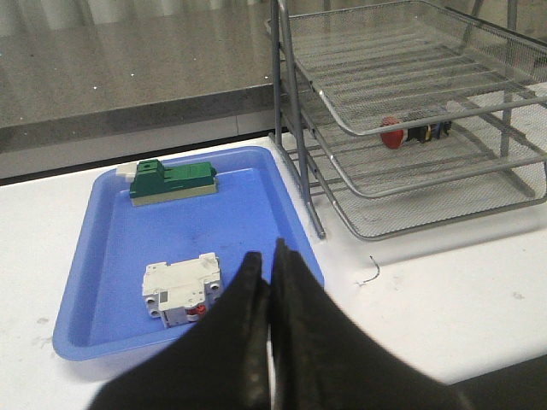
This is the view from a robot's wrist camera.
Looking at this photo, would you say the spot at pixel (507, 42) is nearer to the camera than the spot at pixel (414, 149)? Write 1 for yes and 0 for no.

1

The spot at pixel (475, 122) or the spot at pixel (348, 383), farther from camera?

The spot at pixel (475, 122) is further away.

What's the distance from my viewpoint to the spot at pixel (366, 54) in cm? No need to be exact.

Close to 60 cm.

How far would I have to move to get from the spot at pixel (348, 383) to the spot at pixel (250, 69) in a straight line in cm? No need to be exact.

Around 74 cm, point to point.

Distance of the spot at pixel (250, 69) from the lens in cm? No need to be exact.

76 cm.

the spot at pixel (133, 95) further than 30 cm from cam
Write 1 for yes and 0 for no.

1

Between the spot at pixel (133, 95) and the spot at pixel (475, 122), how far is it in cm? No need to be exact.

The distance is about 54 cm.

